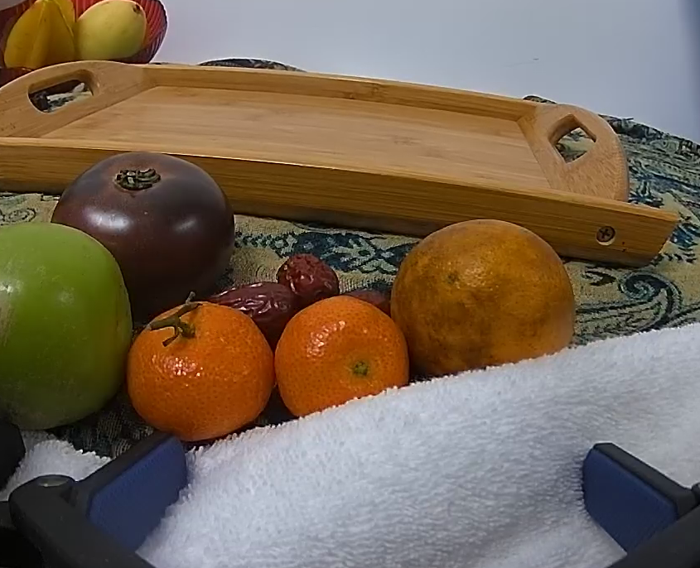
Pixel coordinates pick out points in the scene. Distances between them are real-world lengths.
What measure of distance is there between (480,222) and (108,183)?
125mm

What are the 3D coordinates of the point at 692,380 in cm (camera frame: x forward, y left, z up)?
(16.1, -10.1, -2.8)

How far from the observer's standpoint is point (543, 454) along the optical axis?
140 millimetres

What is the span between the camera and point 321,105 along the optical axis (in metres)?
0.45

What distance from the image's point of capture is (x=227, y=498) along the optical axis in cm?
12.7

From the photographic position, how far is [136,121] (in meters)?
0.38

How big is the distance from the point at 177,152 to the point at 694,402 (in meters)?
0.22

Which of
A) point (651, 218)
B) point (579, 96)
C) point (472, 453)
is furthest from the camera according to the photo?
point (579, 96)

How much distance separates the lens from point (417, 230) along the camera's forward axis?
261mm

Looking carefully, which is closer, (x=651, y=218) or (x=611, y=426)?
(x=611, y=426)

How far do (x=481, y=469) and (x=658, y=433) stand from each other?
58 millimetres

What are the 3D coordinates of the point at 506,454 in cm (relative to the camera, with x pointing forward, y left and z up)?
(13.7, -3.6, -4.0)

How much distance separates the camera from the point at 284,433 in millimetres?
148

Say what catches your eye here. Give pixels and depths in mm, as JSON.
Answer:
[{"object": "empty bamboo tray", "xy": [296, 127], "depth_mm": 381}, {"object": "green apple", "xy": [36, 324], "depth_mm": 135}, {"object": "white towel", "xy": [636, 417], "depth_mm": 152}, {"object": "dark purple fruit", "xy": [143, 227], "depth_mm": 191}]

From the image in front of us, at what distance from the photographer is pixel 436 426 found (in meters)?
0.14

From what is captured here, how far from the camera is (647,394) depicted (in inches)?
6.15

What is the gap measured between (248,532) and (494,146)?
32.5 centimetres

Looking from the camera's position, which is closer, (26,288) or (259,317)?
(26,288)
